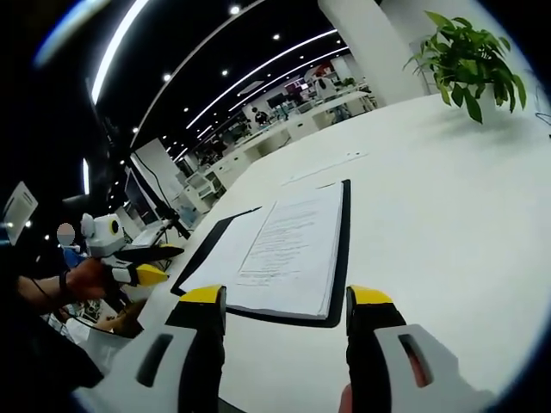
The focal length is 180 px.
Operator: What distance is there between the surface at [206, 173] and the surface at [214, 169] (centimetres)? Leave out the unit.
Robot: 32.8
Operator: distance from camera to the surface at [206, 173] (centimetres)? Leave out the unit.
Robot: 318.2
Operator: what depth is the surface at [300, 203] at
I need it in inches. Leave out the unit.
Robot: 15.9
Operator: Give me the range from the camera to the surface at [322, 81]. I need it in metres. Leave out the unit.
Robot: 3.509
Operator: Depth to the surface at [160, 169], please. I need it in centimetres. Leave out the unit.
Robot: 377.7
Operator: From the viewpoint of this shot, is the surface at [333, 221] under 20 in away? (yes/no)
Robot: Yes.
